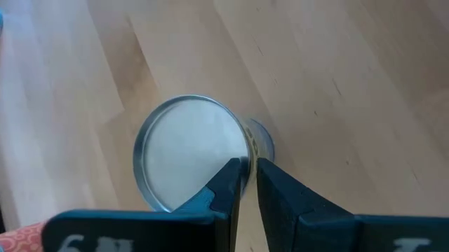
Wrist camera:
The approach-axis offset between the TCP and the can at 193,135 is 1.5 centimetres.
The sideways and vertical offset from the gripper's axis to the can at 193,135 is 2.7 centimetres left and 1.1 centimetres up.
